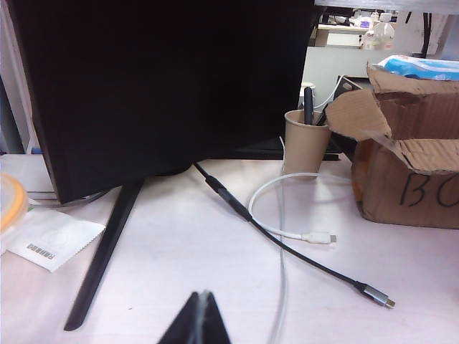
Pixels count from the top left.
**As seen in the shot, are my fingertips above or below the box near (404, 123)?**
Below.

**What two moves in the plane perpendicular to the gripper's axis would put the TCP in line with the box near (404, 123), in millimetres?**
Right: 227 mm, down: 72 mm.

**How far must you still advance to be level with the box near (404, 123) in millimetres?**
~344 mm.

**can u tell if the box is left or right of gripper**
Right.

